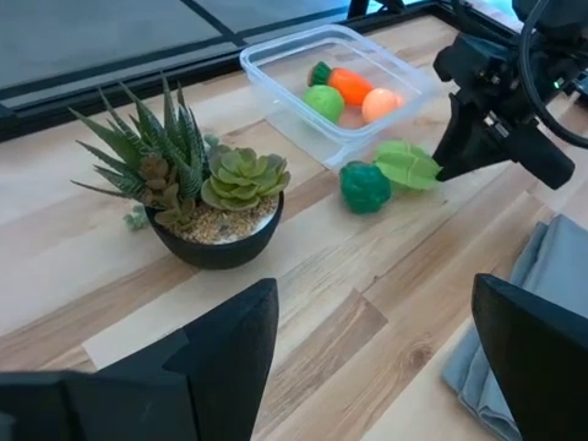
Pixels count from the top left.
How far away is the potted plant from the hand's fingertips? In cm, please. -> ~20.8 cm.
